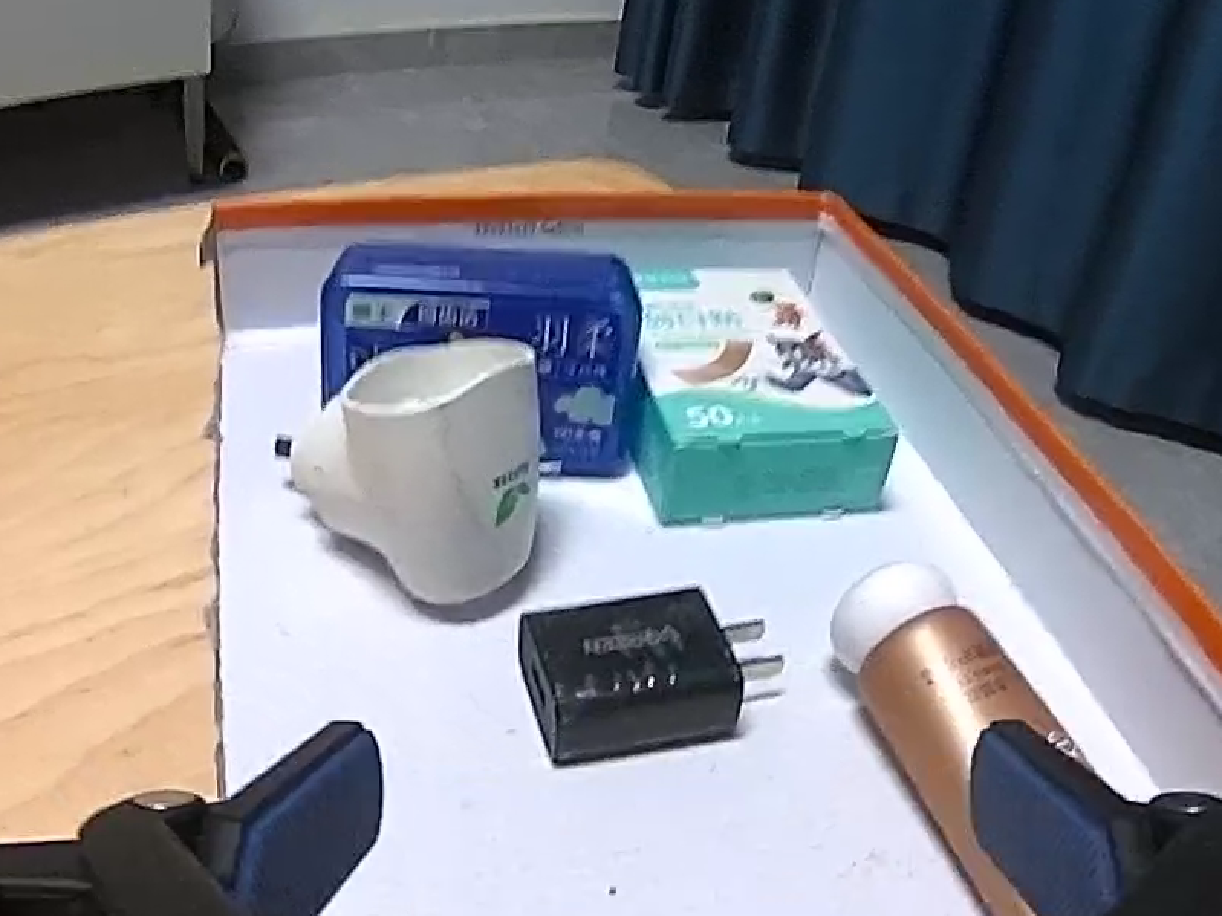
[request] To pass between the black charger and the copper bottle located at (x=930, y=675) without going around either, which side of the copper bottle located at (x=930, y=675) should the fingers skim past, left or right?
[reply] Left.
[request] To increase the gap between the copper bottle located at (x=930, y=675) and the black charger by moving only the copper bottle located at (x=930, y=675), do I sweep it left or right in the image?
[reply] Right.
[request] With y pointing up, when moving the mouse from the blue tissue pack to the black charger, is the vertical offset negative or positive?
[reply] Negative.
